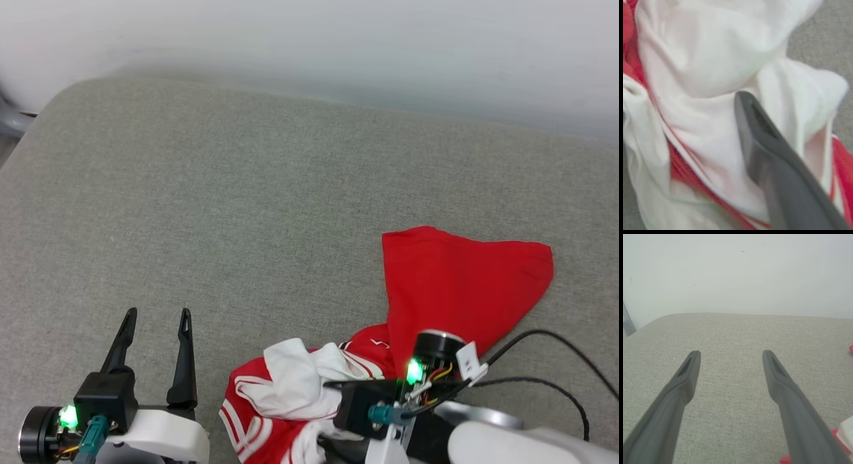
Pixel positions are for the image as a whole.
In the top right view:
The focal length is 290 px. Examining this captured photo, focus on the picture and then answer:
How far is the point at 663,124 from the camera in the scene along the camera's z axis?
0.104 meters

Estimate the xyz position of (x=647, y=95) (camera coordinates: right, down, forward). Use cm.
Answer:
(-3.2, -0.7, 9.8)

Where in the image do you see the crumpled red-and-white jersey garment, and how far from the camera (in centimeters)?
(723, 23), 10.3 centimeters

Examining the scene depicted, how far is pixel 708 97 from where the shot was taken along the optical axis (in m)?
0.107

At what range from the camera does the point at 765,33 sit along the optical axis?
0.104 m

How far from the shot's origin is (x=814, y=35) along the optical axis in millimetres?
196

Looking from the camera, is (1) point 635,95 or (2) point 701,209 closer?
(1) point 635,95

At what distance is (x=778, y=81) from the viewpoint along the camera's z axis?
0.106 metres

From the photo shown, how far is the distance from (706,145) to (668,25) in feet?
0.169

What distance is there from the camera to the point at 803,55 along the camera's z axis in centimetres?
18.8

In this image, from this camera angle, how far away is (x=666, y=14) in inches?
4.49

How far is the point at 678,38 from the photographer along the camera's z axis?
109 millimetres

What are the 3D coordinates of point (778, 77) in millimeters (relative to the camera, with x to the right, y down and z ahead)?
(14, -14, 106)

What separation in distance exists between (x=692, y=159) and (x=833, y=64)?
0.126 m

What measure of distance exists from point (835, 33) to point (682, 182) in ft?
0.488

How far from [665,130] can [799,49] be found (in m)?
0.118
